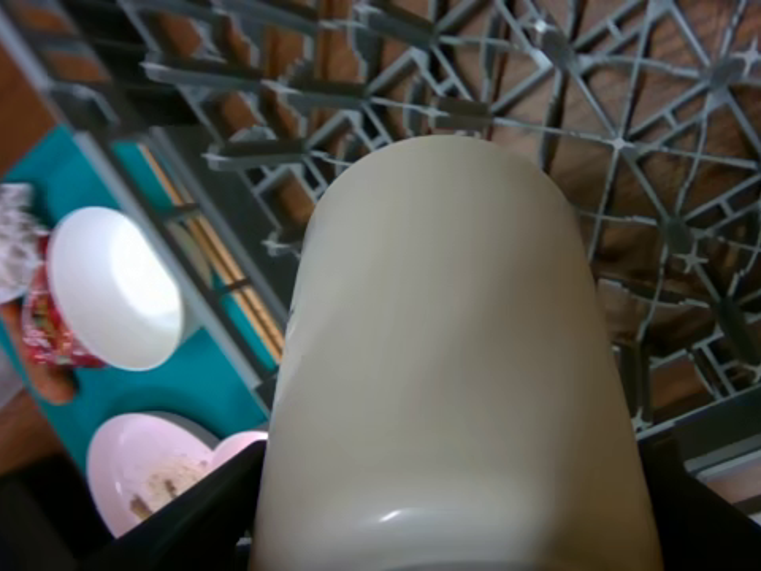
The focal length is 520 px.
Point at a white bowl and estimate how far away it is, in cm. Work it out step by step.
Position in the image: (116, 294)
Opposite edges: (62, 218), (161, 362)
Size in the image = sqrt((161 - 62)**2 + (362 - 218)**2) = 175 px
True size ~ 11.9 cm
Depth = focal length * true size / size in the image = 520 * 11.9 / 175 = 35.4 cm
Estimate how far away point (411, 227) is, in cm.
8.9
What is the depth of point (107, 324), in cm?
37.8
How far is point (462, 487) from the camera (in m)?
0.060
